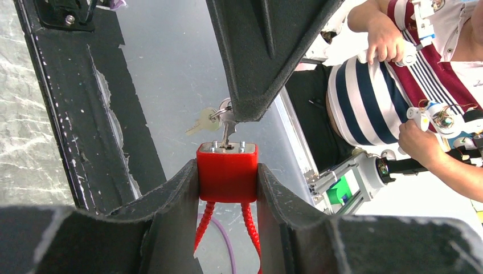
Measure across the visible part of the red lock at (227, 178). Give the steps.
Physical span ≈ 3.1 cm
Opposite edges: (227, 148), (227, 202)
Apparent span = 202 - 148 = 54 px
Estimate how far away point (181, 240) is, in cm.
9.3
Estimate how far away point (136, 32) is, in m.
0.446
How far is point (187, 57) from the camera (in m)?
0.513
